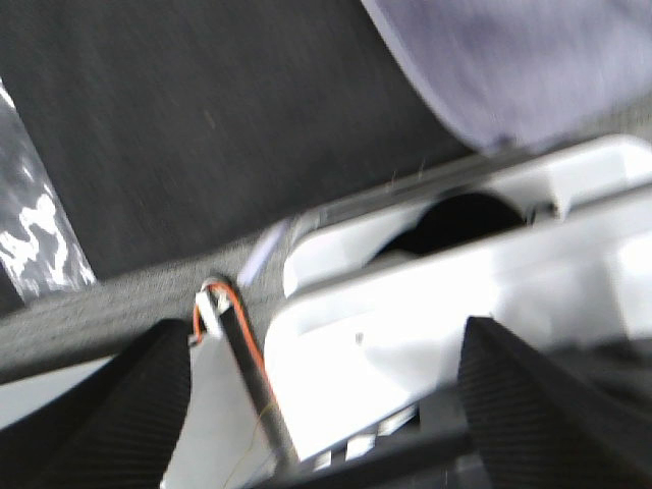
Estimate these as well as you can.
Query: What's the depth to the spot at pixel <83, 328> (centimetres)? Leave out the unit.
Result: 115.7
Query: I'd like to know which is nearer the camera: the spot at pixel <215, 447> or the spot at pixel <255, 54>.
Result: spot at pixel <255, 54>
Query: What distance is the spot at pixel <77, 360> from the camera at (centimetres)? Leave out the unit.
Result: 117.8
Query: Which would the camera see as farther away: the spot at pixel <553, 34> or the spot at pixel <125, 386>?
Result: spot at pixel <553, 34>
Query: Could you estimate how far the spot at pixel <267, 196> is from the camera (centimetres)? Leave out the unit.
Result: 25.1
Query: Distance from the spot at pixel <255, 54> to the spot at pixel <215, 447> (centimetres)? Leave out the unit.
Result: 115.8
